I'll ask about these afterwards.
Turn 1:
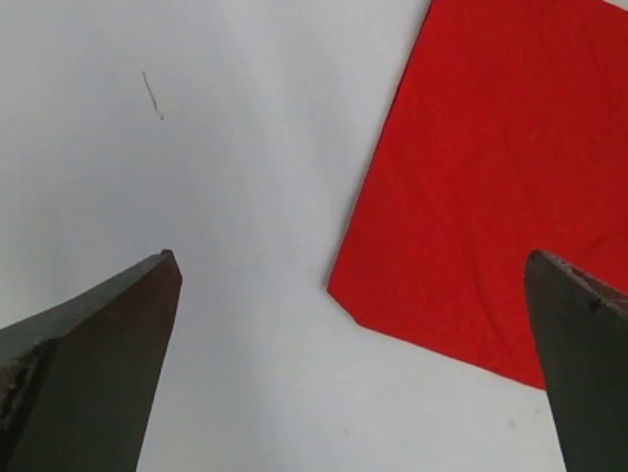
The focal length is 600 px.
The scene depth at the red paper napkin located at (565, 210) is 0.296 meters.
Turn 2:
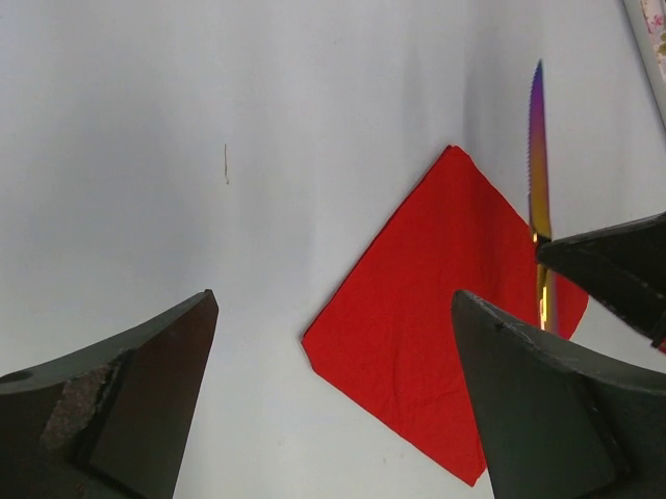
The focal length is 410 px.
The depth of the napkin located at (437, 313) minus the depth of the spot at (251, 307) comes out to 0.049 meters.
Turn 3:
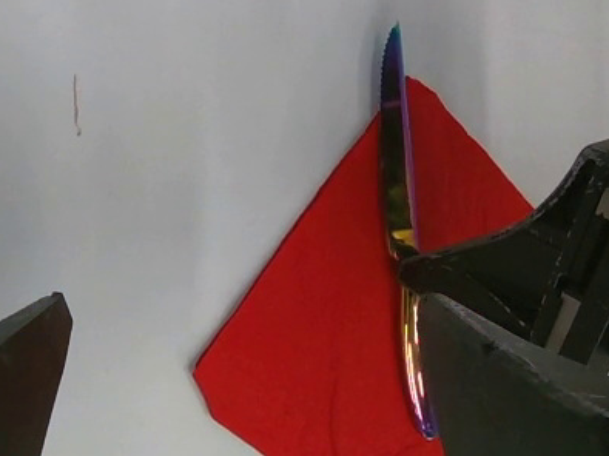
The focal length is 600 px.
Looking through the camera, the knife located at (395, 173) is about 0.312 meters away.
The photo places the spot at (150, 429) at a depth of 0.257 meters.
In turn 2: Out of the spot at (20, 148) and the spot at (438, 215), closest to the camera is the spot at (20, 148).
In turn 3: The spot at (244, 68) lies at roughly 0.277 meters from the camera.
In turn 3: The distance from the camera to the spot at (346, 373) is 0.302 meters.
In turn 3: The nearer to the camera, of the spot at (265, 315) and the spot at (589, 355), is the spot at (589, 355).
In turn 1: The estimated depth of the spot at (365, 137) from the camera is 0.292 meters.
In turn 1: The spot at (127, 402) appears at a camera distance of 0.123 meters.
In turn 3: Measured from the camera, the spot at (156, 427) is 0.259 meters away.
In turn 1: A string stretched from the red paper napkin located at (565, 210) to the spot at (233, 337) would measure 0.178 meters.
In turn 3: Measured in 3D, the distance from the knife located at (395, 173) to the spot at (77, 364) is 0.178 meters.
